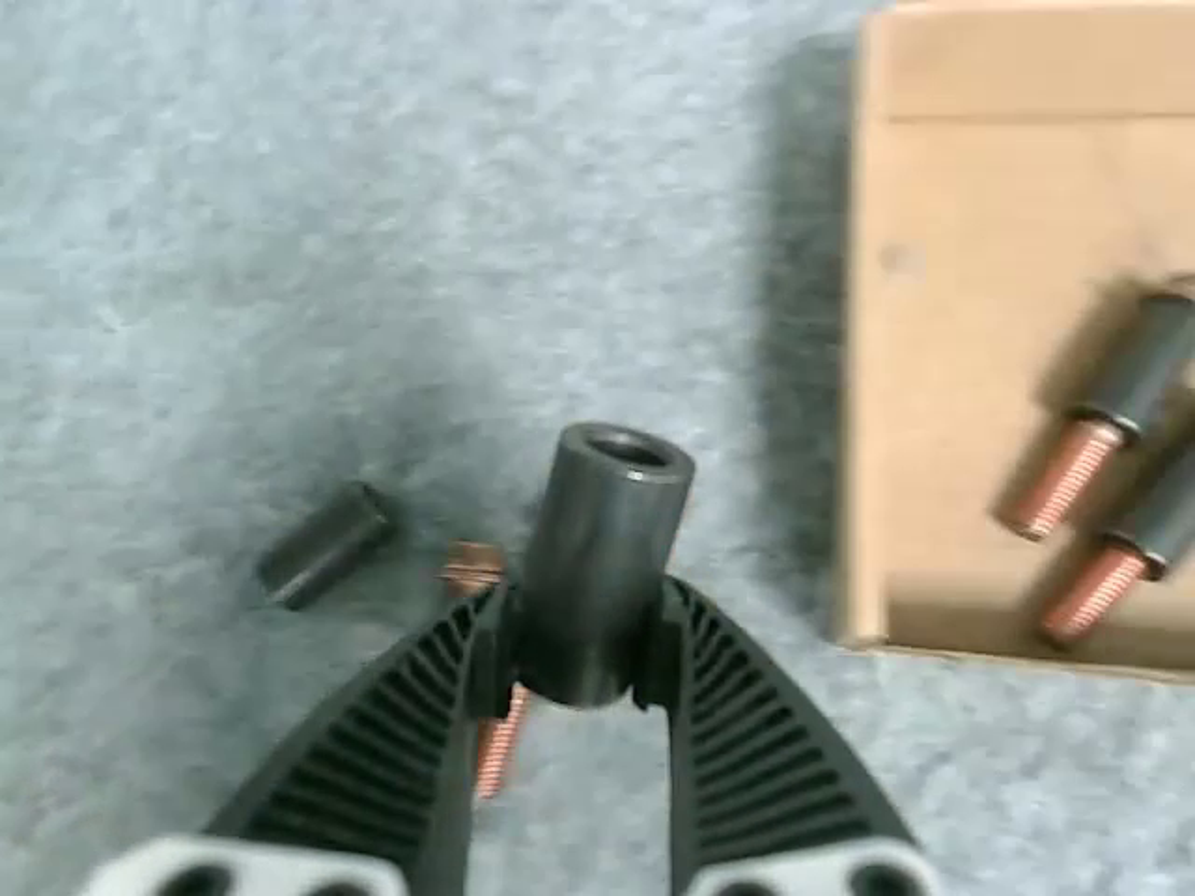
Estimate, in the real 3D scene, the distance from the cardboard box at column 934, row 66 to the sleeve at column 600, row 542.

about 7.1 inches

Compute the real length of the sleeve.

about 1.6 inches

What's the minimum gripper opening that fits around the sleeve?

about 0.8 inches

